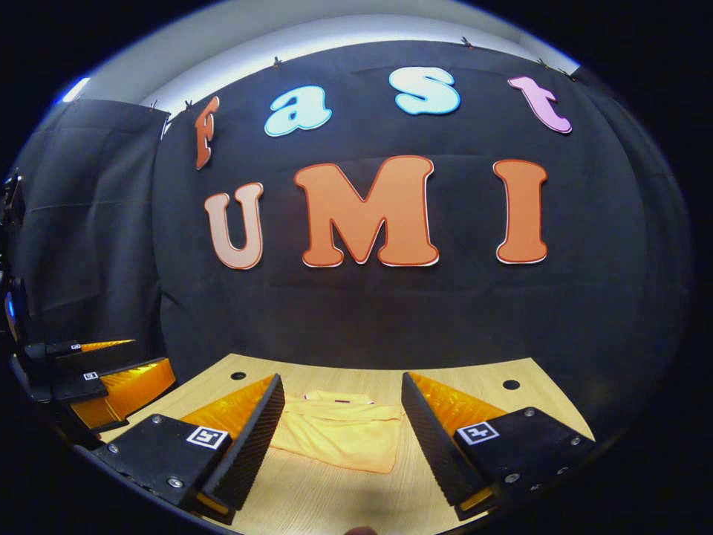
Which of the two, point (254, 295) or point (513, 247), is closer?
point (513, 247)

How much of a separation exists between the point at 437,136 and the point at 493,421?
0.593 meters

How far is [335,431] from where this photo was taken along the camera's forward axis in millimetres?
373

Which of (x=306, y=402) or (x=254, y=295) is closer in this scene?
(x=306, y=402)

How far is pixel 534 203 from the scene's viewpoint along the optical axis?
43.8cm

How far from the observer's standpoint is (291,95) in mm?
511

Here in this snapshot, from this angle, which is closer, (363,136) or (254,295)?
(363,136)

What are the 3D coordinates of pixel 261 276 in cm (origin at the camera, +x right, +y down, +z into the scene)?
(-27.7, 2.8, 66.0)

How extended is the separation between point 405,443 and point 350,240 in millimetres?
523

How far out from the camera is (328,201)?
556 millimetres

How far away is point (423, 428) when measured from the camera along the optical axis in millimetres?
91

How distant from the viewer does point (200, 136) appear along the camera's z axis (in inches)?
23.63

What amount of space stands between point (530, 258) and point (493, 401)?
1.302 ft

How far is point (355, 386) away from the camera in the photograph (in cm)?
55.9

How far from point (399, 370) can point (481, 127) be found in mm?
772

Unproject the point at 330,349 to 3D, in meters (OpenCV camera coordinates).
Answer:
(-0.073, 0.277, 0.670)

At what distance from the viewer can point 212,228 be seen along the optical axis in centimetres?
67.3

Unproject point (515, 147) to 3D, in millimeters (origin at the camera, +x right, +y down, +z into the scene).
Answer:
(397, -333, 417)

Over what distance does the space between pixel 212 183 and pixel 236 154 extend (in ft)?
0.459

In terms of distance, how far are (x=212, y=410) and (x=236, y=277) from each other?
2.225 feet

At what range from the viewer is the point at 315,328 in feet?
2.176
